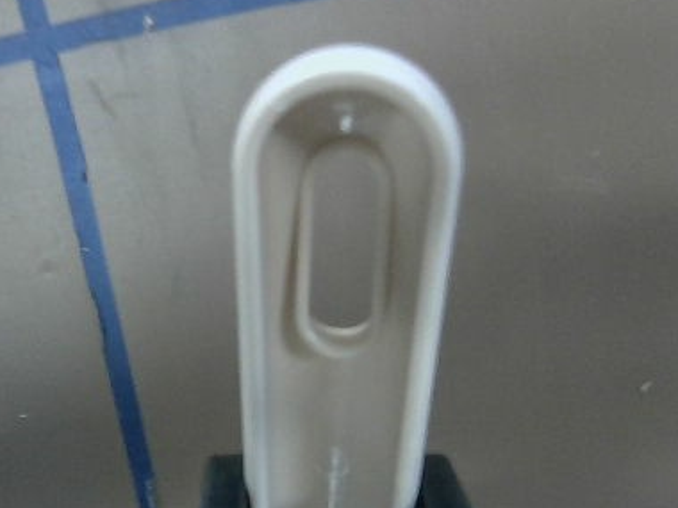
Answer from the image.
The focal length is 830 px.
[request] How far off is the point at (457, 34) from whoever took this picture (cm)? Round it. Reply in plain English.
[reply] It's roughly 29 cm from the lens.
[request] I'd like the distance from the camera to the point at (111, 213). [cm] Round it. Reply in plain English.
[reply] I'd say 31 cm.
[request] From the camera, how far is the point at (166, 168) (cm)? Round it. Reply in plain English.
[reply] 31 cm, roughly.
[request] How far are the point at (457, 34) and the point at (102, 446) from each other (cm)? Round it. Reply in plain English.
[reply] Looks like 21 cm.
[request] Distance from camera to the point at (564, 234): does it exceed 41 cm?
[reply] no
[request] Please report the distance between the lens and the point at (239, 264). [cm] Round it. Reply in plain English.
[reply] Its depth is about 14 cm.
